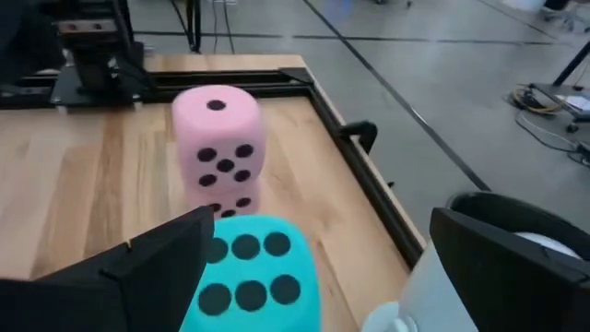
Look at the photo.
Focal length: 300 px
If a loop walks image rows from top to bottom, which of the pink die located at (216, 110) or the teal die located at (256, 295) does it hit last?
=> The teal die.
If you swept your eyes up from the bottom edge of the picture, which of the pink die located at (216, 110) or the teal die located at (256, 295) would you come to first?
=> The teal die.
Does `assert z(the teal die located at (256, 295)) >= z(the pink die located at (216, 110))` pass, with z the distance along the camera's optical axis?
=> No.
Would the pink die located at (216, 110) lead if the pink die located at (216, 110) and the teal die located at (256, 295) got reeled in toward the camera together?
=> No.
